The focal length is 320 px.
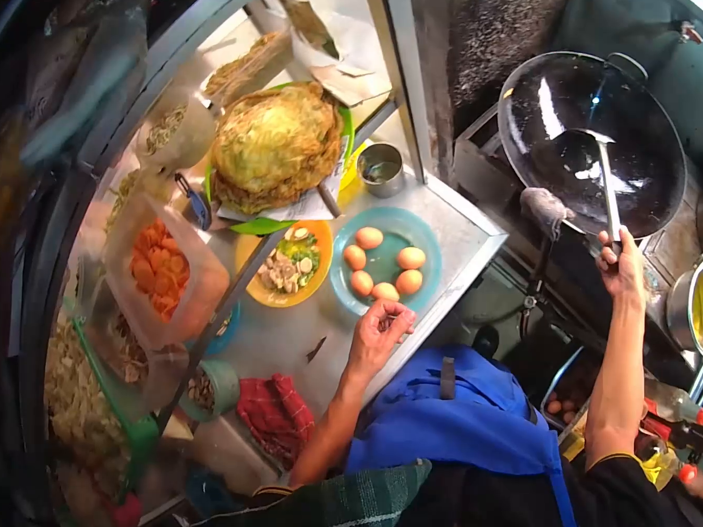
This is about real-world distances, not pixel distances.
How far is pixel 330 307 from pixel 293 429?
11.01 inches

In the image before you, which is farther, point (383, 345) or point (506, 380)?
point (506, 380)

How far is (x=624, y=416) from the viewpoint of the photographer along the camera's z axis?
0.869ft

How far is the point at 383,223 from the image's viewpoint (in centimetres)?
63.9

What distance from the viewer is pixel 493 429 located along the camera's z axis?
284mm

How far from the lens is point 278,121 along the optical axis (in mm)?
322

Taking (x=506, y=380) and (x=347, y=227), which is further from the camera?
(x=347, y=227)

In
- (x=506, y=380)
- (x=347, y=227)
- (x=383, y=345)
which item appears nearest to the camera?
(x=383, y=345)

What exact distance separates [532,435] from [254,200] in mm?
401

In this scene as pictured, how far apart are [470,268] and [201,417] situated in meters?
0.708

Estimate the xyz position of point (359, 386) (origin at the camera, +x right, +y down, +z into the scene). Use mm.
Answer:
(7, 175, 437)

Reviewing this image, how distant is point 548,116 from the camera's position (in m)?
0.525

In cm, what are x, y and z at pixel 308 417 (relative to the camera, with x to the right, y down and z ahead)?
(-10.4, 32.2, 62.5)

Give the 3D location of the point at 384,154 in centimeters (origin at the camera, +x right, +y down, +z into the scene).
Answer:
(6.5, -23.6, 66.4)

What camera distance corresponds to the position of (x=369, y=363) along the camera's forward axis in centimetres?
44.2

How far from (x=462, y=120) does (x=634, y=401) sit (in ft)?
2.189

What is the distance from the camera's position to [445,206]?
628 millimetres

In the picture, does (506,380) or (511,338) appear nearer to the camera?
(506,380)

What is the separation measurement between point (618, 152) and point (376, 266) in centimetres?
64.7

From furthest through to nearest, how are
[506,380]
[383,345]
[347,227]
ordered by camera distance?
1. [347,227]
2. [506,380]
3. [383,345]

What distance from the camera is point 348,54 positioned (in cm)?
40.3

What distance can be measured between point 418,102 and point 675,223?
0.691m

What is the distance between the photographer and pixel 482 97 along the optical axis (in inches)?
25.02
